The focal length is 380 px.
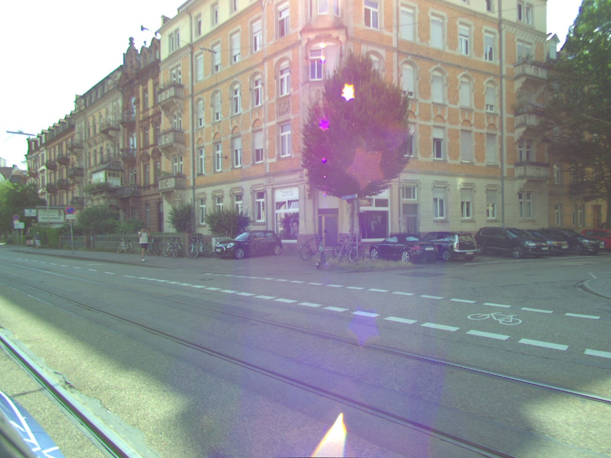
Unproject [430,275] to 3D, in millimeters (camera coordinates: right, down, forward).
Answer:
(4242, 1539, 12668)

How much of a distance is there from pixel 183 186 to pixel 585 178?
31.7m

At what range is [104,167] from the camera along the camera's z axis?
140 feet

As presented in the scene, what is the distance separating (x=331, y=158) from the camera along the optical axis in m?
15.9

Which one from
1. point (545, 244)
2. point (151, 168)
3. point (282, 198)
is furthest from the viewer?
point (151, 168)

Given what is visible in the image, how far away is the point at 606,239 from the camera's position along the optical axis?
25186mm

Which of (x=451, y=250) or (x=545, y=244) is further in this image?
(x=545, y=244)

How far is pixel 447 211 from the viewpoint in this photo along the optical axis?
25975 millimetres

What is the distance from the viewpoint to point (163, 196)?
113ft

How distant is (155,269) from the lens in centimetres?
1759

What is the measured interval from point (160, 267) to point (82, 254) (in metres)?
15.8

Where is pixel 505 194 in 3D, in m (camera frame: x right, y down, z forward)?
(15.06, -2.50, 28.05)

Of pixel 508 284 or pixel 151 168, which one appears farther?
pixel 151 168

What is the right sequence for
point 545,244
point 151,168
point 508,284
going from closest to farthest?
point 508,284, point 545,244, point 151,168

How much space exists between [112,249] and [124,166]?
16498mm

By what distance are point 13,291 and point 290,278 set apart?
760 centimetres

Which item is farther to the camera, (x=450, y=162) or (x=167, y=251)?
(x=450, y=162)

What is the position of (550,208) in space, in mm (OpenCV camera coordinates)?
(20160, -1609, 30448)

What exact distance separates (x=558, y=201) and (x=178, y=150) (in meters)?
32.2

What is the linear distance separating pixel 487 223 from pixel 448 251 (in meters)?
11.2

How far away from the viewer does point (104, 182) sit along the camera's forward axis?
40971 millimetres

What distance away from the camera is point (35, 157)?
70.1 m

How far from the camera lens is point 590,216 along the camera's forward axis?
32.8m
